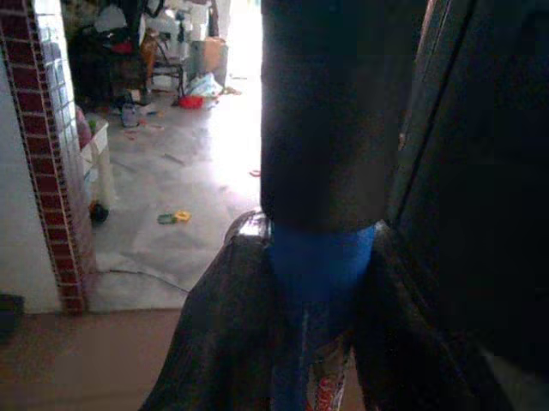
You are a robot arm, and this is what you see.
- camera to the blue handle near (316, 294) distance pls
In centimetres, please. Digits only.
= 6.8
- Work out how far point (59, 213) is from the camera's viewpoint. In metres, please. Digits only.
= 0.846
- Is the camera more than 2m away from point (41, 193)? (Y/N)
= N.
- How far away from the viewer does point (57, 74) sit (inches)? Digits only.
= 30.2
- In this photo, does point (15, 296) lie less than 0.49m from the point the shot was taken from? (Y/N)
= N.
